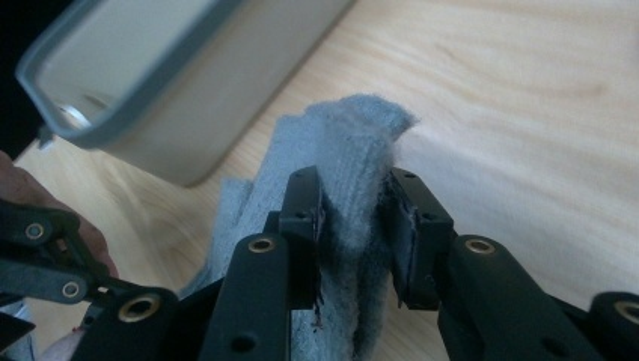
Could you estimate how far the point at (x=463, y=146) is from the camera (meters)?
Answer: 0.184
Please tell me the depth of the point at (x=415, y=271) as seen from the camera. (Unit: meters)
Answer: 0.077
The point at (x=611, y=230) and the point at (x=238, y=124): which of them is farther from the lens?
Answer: point at (x=238, y=124)
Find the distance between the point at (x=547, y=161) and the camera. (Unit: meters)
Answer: 0.163
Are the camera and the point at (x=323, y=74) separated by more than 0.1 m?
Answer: Yes
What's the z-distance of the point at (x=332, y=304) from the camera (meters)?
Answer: 0.093
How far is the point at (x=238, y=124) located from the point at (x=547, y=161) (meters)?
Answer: 0.198
